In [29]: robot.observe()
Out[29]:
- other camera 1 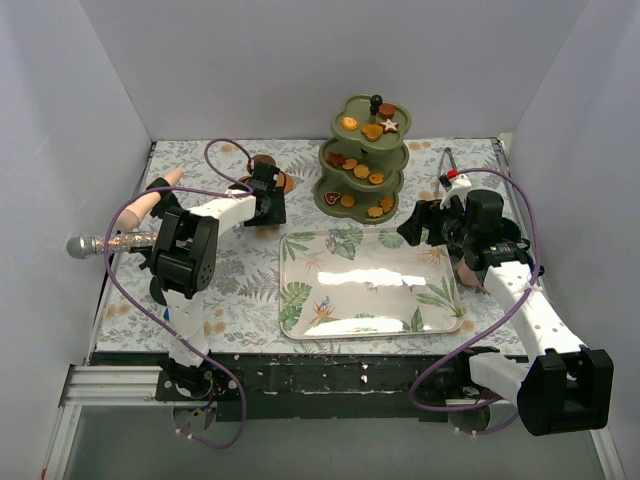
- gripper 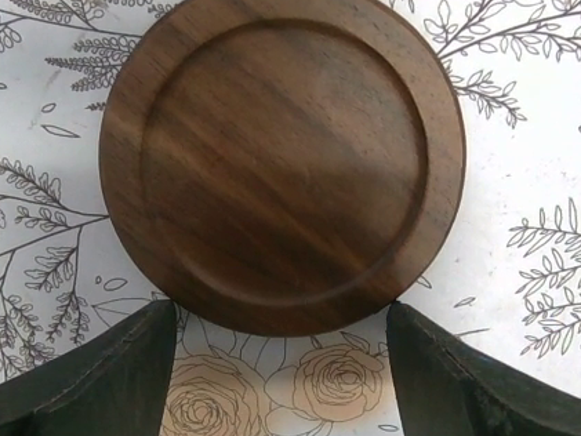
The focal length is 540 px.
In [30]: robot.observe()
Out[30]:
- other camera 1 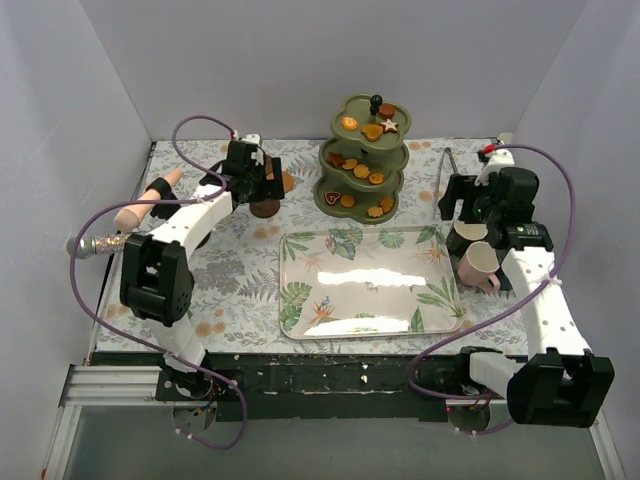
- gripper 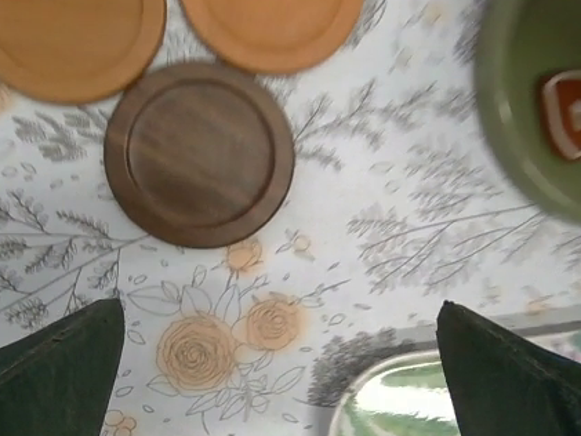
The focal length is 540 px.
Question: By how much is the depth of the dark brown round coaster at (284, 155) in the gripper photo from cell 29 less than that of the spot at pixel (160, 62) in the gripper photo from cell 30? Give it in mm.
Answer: 130 millimeters

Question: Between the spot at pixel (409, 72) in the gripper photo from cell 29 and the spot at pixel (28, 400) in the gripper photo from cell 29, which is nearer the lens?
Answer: The spot at pixel (28, 400) in the gripper photo from cell 29

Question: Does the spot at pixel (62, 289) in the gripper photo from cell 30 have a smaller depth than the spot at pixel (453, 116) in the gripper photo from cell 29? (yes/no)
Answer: No

